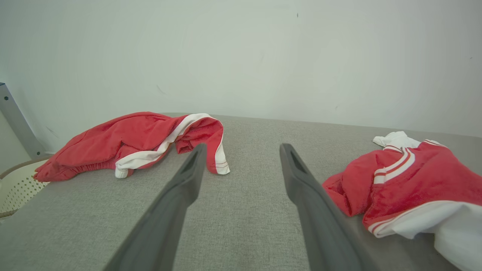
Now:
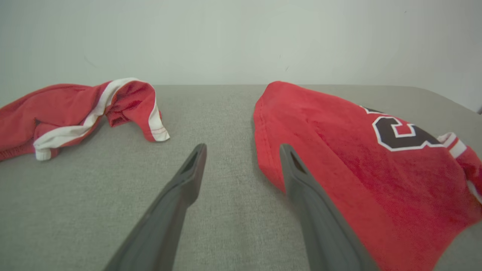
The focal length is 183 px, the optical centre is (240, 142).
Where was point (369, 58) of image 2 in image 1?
[430, 103]
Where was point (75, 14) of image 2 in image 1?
[155, 49]
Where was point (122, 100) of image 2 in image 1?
[193, 131]
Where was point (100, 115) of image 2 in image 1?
[171, 142]
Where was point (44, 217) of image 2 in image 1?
[118, 234]
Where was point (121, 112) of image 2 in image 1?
[188, 141]
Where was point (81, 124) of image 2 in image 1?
[156, 149]
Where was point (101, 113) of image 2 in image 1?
[173, 140]
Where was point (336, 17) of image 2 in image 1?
[396, 61]
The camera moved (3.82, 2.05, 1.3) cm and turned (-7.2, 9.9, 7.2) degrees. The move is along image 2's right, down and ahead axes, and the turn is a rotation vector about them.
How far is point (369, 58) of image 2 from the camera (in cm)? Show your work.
Same point in image 1: (430, 103)
Lens distortion: too large to triangulate
Depth: about 61.9 cm
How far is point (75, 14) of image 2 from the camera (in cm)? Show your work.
Same point in image 1: (155, 49)
Lens distortion: too large to triangulate
Depth: about 40.9 cm
